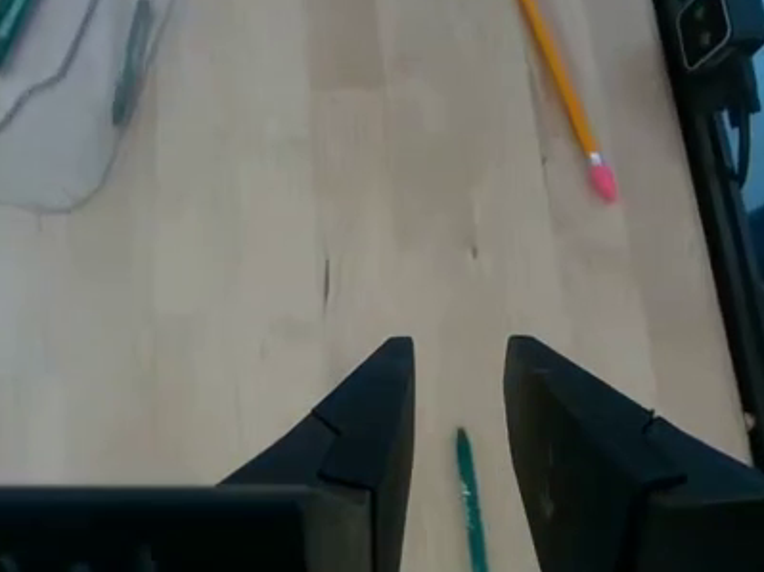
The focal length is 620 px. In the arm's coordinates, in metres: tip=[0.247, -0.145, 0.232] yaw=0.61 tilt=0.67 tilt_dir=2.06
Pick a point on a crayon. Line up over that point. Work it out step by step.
Crayon: pixel (470, 511)
Where the gripper would land: (381, 441)
Error right in the image ≈ 0.048 m
Error up in the image ≈ -0.036 m
Image right, in the arm's axes = (cos(yaw), sin(yaw)) = (cos(0.61), sin(0.61)) = (0.820, 0.573)
Image up, in the arm's axes = (-sin(yaw), cos(yaw)) = (-0.573, 0.820)
Move = error right * image right + error up * image up = 0.048 * (0.820, 0.573) + (-0.036) * (-0.573, 0.820) = (0.060, -0.002) m
Goal = tip + move = (0.247, -0.145) + (0.060, -0.002) = (0.307, -0.147) m
Distance to move = sqrt(0.060^2 + (-0.002)^2) = 0.060 m
Lined up already (within 0.02 m)? 0.060 >= 0.02, so no
